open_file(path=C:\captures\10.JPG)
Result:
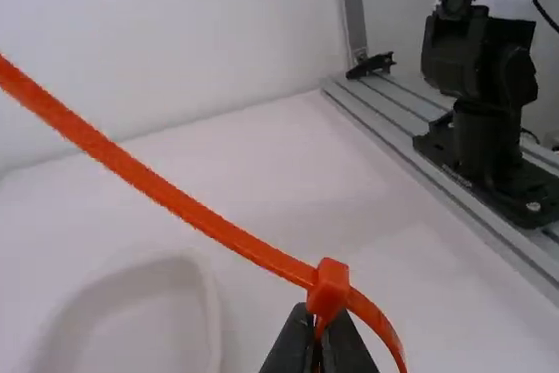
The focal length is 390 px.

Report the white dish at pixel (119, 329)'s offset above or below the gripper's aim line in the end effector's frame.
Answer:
Down: 20.3 cm
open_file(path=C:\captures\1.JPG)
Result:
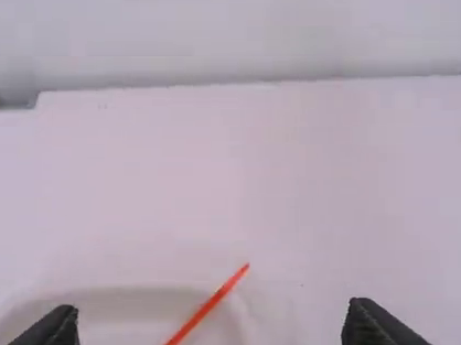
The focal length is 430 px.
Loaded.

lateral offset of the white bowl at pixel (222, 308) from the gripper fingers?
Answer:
Right: 0.6 cm
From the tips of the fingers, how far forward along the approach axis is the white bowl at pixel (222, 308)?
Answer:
17.4 cm
